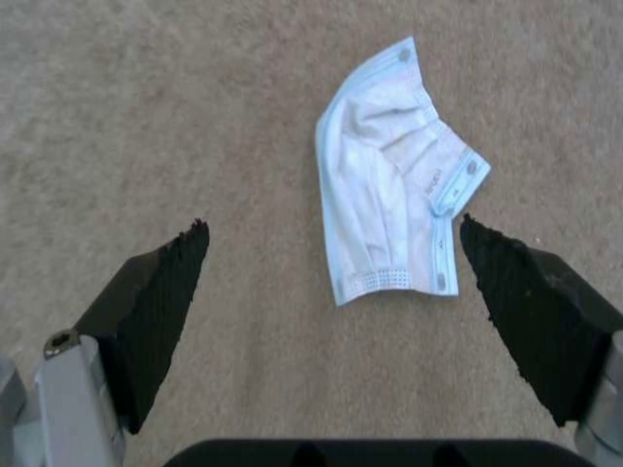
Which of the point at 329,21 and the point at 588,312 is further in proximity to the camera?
the point at 329,21

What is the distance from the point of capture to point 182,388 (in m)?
0.188

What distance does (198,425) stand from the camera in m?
0.186

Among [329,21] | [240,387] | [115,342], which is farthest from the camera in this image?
[329,21]

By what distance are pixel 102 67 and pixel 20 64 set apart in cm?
5.2

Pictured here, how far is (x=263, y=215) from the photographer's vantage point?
20.6 centimetres

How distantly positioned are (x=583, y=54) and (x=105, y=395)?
324 millimetres

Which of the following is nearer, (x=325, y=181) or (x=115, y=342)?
(x=115, y=342)

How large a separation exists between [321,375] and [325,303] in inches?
1.31

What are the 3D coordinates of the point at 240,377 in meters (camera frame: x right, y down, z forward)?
(-0.045, 0.068, 0.192)

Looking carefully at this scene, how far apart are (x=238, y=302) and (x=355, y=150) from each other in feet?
0.341

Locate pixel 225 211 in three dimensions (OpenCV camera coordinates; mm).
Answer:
(-58, -9, 205)

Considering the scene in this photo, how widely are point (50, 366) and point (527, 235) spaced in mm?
251

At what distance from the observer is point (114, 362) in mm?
71

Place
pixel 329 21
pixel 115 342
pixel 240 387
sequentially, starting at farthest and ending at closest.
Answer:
pixel 329 21, pixel 240 387, pixel 115 342

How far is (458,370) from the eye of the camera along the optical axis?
20.1cm

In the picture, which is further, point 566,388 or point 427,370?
point 427,370

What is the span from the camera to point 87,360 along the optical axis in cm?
6.5

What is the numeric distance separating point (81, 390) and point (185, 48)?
20.2 cm

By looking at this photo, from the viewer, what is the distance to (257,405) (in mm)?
190

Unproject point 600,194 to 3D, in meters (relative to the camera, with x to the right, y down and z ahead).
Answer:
(0.201, -0.018, 0.222)

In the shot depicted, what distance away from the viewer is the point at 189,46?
0.219 metres

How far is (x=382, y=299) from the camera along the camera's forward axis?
0.670ft
